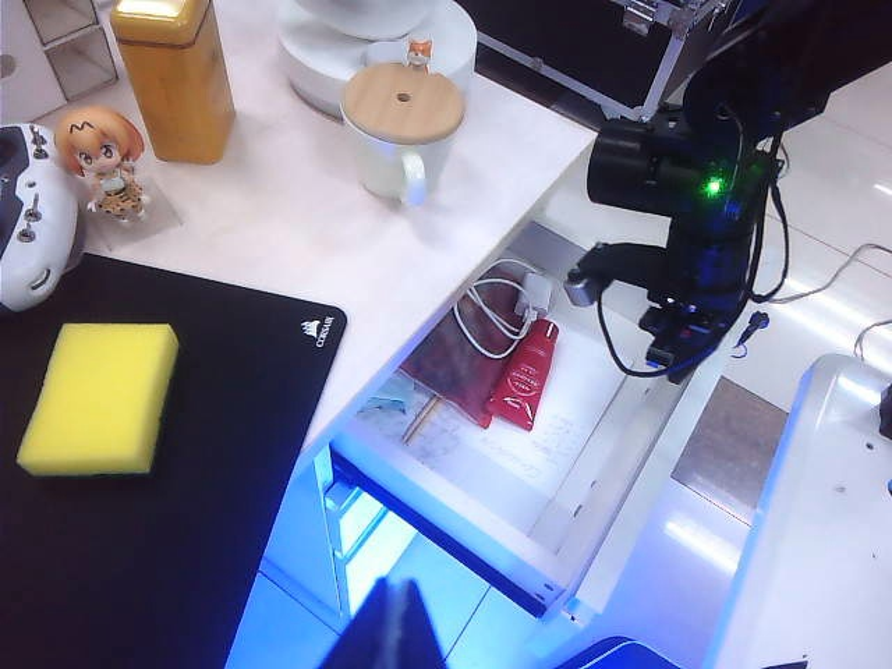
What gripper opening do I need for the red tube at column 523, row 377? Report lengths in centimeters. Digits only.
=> 4.7
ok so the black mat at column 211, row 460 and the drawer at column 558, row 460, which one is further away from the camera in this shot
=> drawer
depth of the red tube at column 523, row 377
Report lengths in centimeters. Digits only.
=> 66.0
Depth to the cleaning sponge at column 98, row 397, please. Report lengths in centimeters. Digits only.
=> 39.6
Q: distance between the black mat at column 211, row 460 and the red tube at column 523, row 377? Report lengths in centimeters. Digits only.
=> 33.8
